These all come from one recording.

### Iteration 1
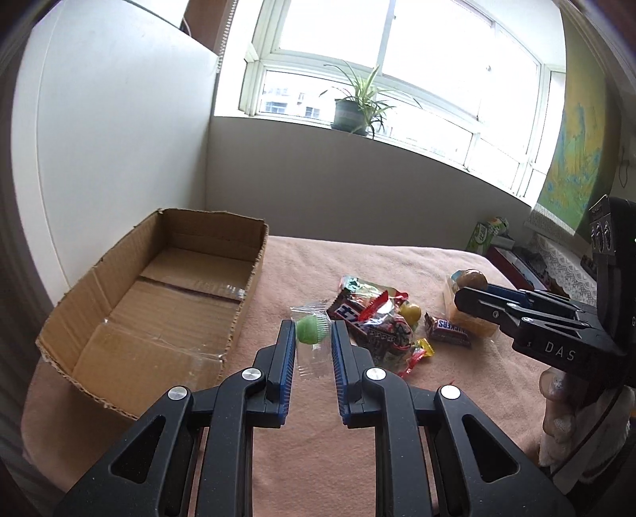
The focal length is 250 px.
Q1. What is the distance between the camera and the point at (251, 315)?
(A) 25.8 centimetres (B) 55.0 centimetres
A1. A

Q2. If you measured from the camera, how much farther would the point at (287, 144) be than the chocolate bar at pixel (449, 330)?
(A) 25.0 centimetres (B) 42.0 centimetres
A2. B

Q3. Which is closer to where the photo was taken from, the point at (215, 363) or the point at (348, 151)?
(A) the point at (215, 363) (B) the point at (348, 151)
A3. A

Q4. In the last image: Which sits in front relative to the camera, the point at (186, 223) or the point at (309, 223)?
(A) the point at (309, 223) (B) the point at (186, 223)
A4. B


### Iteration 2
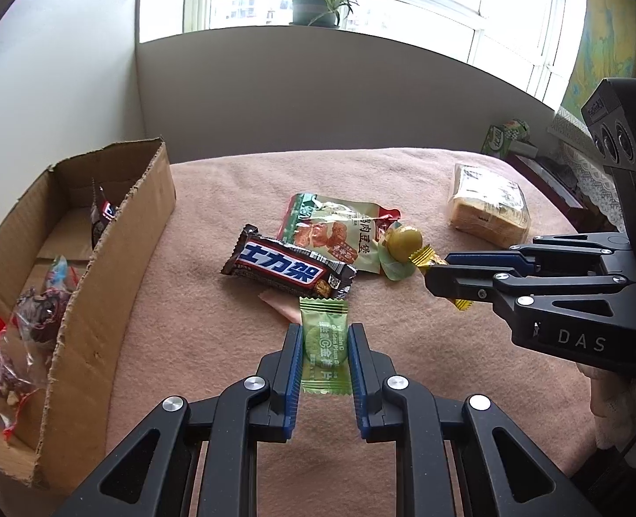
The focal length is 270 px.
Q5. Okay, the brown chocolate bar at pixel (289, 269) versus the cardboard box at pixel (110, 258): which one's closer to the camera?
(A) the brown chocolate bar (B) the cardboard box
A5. B

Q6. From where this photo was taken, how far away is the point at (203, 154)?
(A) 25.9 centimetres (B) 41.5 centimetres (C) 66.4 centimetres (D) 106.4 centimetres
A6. C

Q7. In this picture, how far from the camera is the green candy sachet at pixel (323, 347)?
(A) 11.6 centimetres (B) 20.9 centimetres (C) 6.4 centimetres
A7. A


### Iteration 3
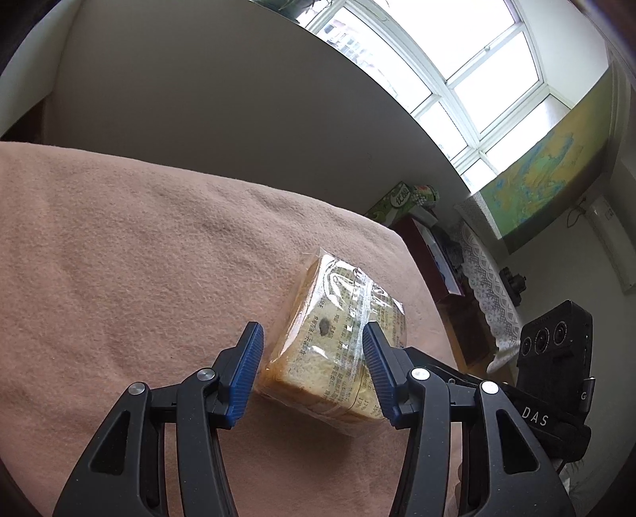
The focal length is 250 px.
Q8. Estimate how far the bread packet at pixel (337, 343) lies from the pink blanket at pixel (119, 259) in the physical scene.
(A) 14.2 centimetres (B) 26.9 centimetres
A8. A

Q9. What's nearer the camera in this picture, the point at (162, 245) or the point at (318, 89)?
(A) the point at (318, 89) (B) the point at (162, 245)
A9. B

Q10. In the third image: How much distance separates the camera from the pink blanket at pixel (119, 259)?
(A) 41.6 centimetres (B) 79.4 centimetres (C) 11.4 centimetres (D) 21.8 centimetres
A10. C

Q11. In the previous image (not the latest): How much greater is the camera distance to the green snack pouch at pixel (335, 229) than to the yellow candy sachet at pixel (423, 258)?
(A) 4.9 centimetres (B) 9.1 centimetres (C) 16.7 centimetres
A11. A

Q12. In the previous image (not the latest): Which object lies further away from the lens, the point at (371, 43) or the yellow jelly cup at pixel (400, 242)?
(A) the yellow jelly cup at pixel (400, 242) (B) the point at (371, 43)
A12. B

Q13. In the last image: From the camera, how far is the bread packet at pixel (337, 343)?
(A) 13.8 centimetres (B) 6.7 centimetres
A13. A

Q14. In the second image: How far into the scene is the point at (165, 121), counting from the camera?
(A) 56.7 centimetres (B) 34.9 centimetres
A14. A

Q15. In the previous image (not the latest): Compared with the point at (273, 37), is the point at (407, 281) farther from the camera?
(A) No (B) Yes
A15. A

